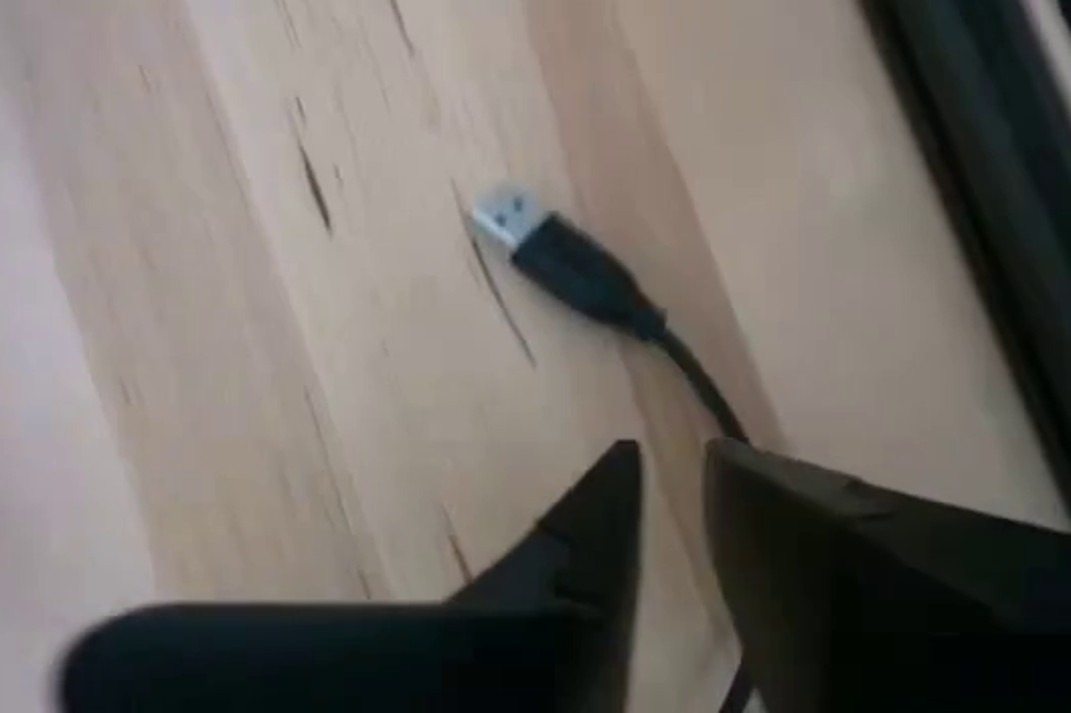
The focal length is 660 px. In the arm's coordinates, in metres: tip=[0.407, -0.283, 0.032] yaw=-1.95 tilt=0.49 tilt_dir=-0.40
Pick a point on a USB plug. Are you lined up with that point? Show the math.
USB plug: pixel (543, 242)
Where the gripper would land: (652, 458)
Gap right in the image ≈ -0.023 m
Gap up in the image ≈ 0.045 m
Image right, in the arm's axes = (cos(yaw), sin(yaw)) = (cos(-1.95), sin(-1.95)) = (-0.370, -0.929)
Image up, in the arm's axes = (-sin(yaw), cos(yaw)) = (0.929, -0.370)
Move = gap right × image right + gap up × image up = -0.023 × (-0.370, -0.929) + 0.045 × (0.929, -0.370) = (0.050, 0.005) m
New position = tip + move = (0.407, -0.283) + (0.050, 0.005) = (0.457, -0.278) m
Length of the move = √(0.050² + 0.005²) = 0.050 m
Lined up (within 0.02 m)? 0.050 ≥ 0.02, so no
